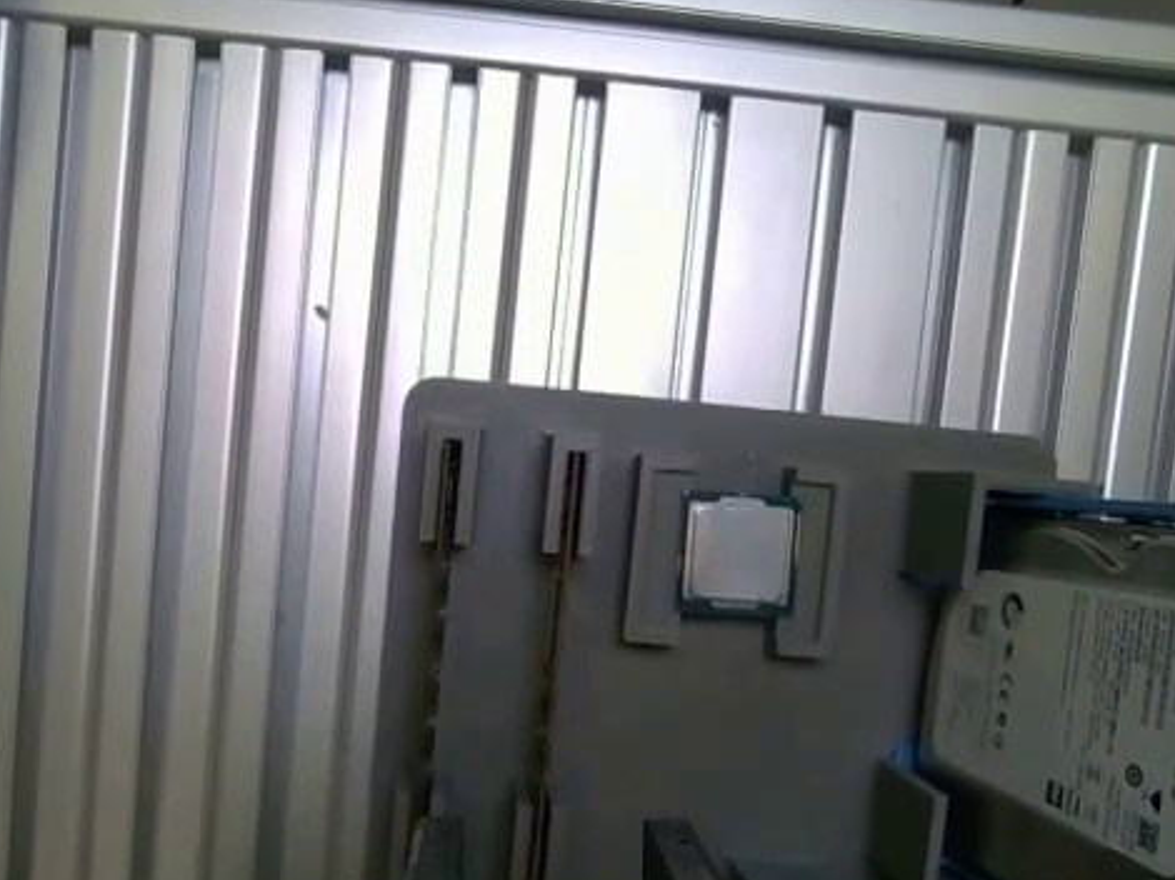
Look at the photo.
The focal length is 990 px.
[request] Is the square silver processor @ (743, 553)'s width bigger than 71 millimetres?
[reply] No
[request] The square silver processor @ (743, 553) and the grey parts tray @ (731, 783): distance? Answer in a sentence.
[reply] The straight-line distance between the square silver processor @ (743, 553) and the grey parts tray @ (731, 783) is 74 millimetres.
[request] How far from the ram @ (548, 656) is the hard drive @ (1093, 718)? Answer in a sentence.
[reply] The ram @ (548, 656) lies at a distance from the hard drive @ (1093, 718) of about 143 millimetres.
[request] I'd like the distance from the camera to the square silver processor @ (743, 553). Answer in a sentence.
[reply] The depth of the square silver processor @ (743, 553) is 294 millimetres.
